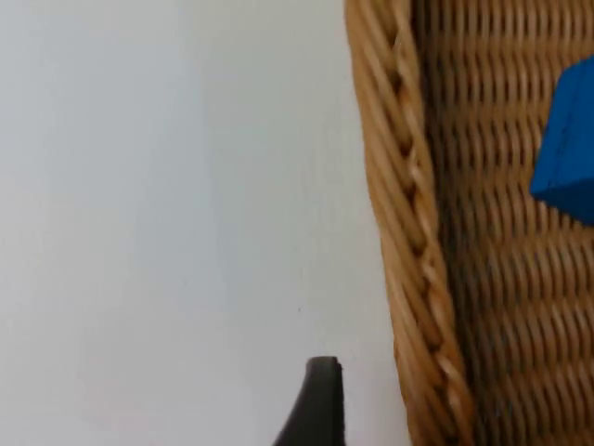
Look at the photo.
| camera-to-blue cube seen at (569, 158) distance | 7.9 inches |
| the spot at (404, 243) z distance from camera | 5.9 inches |
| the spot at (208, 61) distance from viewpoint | 8.0 inches |
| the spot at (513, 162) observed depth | 8.6 inches |
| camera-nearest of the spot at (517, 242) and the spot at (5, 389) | the spot at (5, 389) |
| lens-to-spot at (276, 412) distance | 7.9 inches |
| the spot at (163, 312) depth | 7.6 inches |
